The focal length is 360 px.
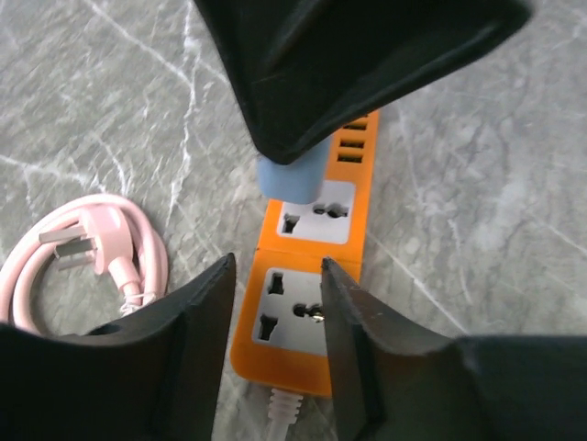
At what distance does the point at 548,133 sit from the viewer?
21.6 cm

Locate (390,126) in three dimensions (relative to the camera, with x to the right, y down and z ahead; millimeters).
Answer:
(63, -62, 231)

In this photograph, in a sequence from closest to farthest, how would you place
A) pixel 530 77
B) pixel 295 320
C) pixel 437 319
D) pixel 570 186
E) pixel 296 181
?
pixel 296 181 → pixel 295 320 → pixel 437 319 → pixel 570 186 → pixel 530 77

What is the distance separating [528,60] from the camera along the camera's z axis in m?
0.245

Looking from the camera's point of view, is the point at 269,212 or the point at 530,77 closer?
the point at 269,212

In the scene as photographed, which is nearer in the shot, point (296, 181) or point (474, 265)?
point (296, 181)

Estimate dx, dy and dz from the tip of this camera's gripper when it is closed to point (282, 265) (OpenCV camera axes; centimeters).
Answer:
(0.1, 0.2, 1.3)

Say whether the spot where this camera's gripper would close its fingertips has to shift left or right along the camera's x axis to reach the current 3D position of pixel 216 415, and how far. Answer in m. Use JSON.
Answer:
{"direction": "left", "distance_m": 0.029}

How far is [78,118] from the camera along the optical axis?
0.267 m

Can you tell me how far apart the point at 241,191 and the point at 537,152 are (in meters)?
0.178

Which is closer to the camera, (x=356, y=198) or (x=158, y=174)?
(x=356, y=198)

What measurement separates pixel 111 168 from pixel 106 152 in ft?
0.051

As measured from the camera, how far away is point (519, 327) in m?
0.168

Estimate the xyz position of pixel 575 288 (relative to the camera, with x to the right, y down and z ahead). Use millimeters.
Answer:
(138, 32, 173)

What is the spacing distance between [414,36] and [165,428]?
0.302 ft

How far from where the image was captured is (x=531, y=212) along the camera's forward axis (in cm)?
19.3

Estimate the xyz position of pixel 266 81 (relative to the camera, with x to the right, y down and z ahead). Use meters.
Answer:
(-0.006, -0.035, 0.089)

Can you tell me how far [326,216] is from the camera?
0.564 feet

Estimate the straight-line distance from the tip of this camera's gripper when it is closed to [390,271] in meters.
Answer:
0.069

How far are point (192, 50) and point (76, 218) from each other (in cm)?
16.4

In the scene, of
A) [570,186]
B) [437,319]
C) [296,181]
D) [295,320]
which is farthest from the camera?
[570,186]

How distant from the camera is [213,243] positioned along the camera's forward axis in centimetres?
20.6

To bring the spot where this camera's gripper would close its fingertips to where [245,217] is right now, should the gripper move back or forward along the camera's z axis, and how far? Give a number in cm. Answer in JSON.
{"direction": "forward", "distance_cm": 6.2}

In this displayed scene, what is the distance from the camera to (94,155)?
0.248 metres

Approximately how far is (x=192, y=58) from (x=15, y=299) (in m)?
0.208

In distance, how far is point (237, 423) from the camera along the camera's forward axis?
0.533 ft

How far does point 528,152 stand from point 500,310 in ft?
0.329
